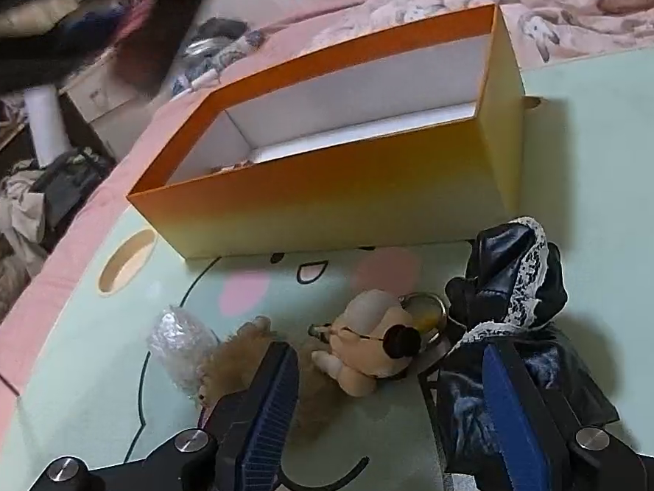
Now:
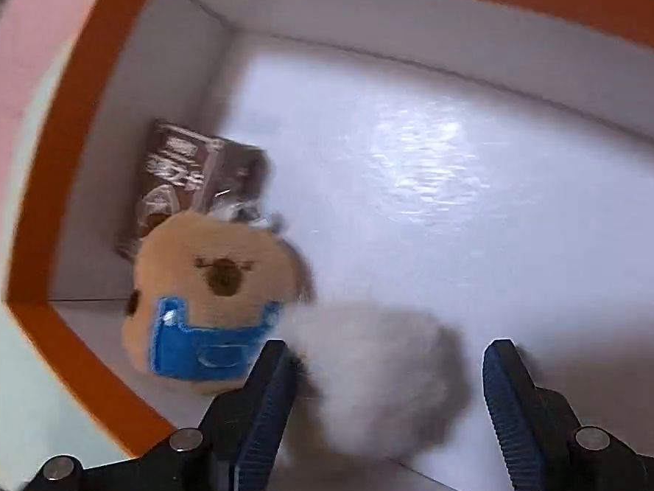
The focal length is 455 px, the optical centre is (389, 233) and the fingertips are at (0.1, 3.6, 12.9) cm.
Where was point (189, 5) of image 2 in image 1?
[232, 127]
